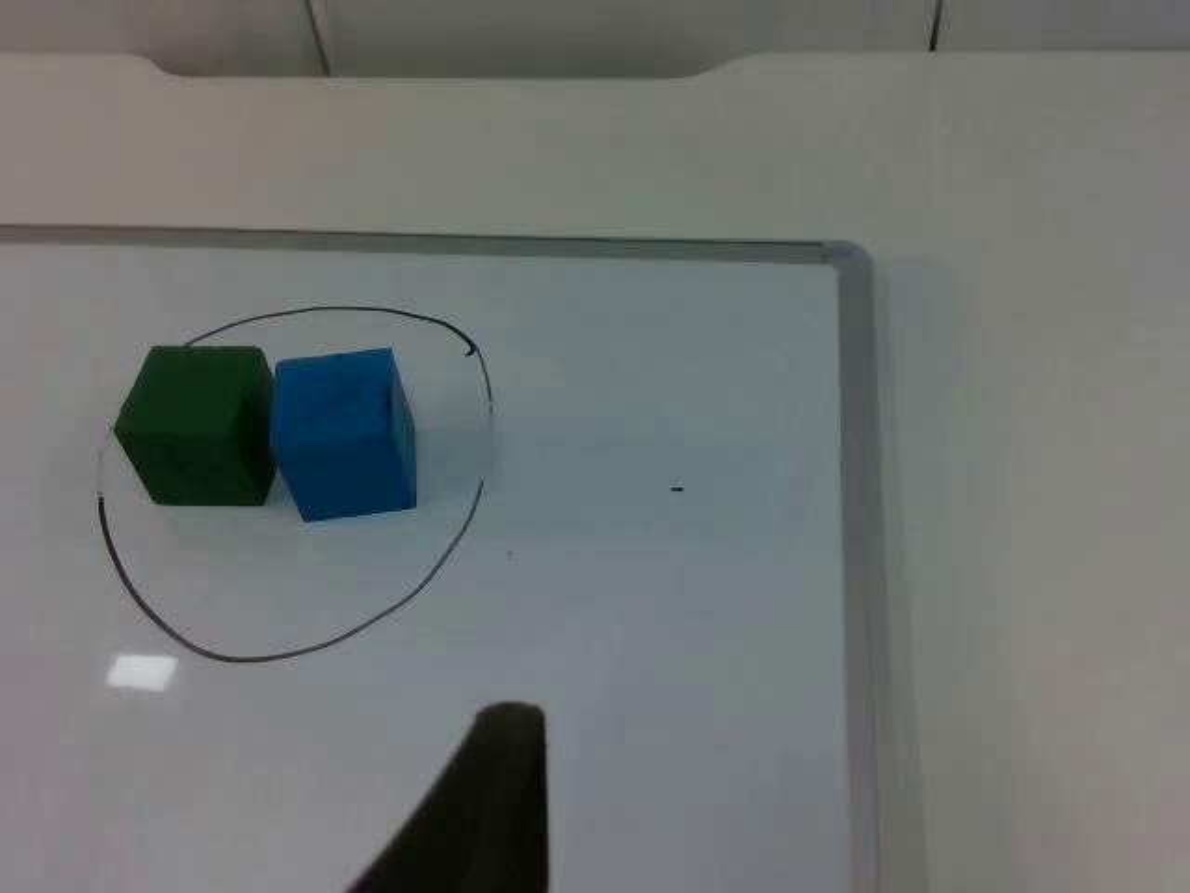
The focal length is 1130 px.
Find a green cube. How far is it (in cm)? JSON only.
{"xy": [192, 426], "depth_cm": 45.8}
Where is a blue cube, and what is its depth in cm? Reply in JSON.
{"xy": [341, 426], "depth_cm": 44.4}
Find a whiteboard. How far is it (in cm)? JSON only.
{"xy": [659, 577], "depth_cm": 45.3}
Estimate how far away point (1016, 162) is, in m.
0.620
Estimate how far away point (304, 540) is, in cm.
48.0
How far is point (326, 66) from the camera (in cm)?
77.1
